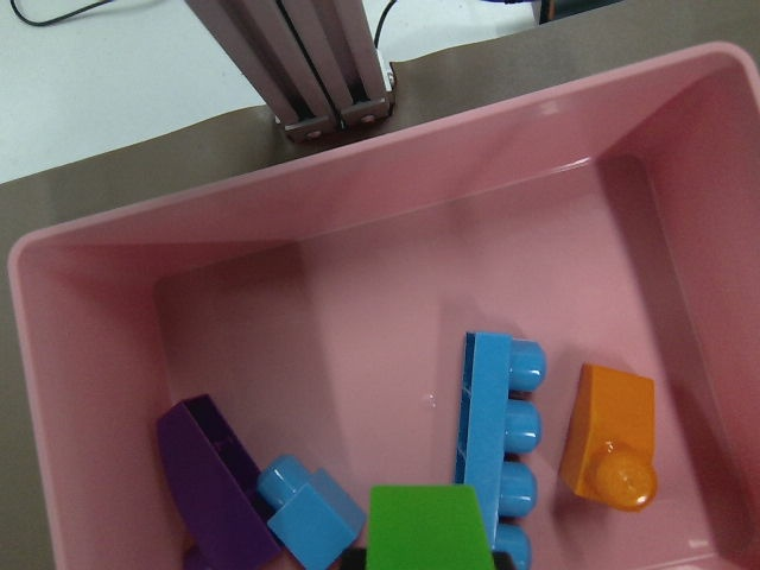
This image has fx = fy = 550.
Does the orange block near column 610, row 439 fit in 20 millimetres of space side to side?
nope
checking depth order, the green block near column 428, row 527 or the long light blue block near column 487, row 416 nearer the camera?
green block
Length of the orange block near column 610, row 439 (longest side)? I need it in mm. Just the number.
68
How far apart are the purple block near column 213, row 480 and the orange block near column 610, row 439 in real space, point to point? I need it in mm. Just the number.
203
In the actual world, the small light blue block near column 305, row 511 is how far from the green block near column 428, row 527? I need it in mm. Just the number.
165
